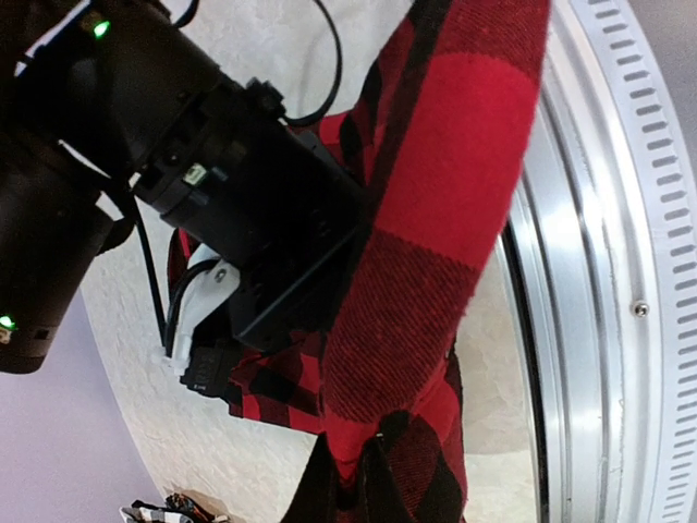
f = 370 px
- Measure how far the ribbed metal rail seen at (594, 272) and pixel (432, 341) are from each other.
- 7.1 in
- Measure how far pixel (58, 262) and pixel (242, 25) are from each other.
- 12.1 in
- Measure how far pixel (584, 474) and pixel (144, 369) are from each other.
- 22.2 in
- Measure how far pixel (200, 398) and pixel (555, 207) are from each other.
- 17.1 in
